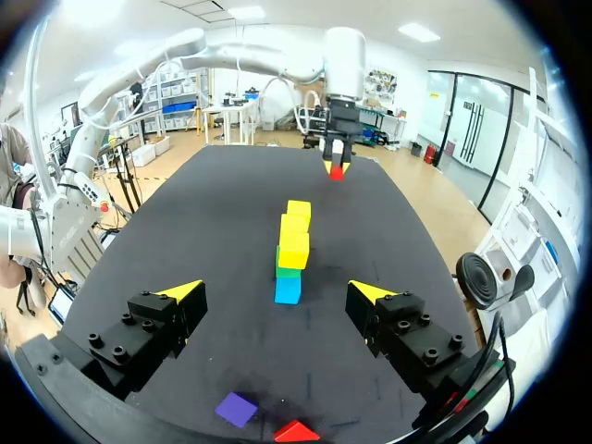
**Question:** What gripper opening do I need for the yellow cube located at (294, 244)?
[A] 1.2 in
[B] 0.6 in
[C] 0.3 in
[D] 0.1 in
**Answer:** A

